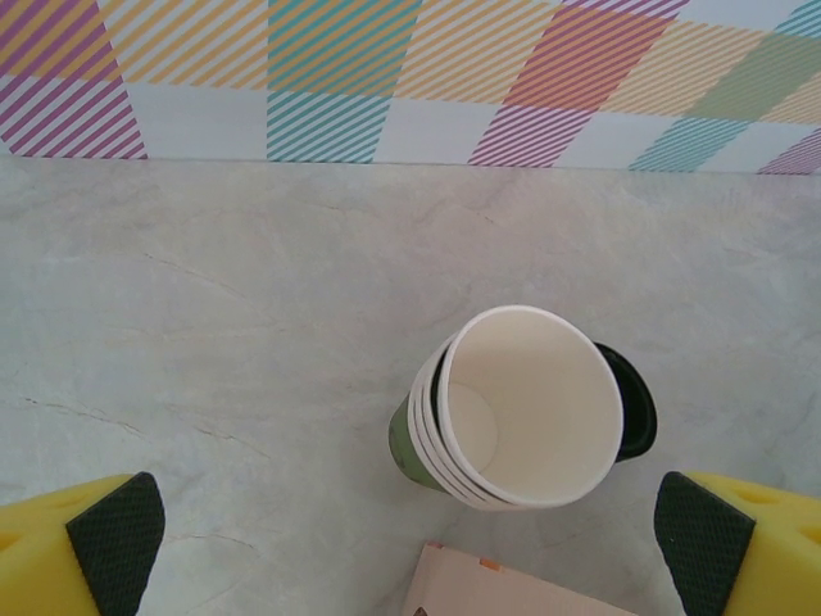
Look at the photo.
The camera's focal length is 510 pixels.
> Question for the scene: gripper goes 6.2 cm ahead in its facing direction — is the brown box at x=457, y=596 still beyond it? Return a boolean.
True
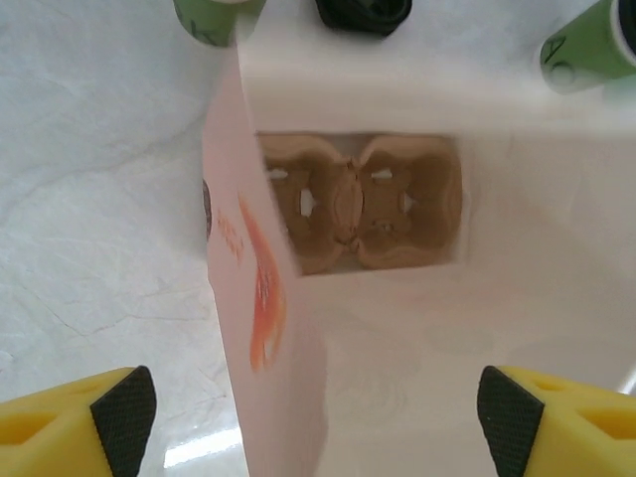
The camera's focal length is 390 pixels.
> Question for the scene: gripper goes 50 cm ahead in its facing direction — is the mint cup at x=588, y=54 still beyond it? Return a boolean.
False
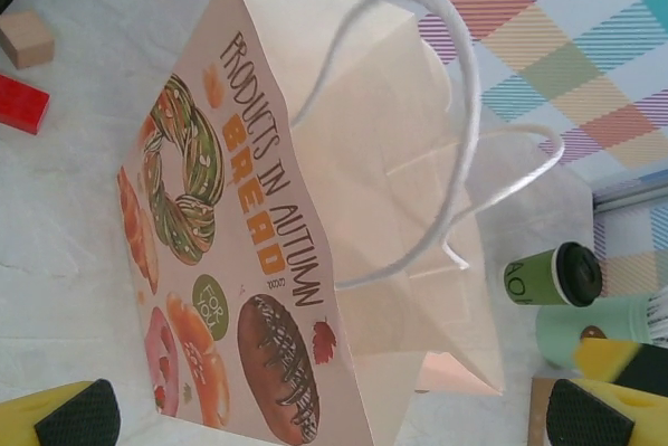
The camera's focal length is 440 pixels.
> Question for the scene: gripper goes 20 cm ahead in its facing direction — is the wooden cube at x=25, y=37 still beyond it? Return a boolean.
True
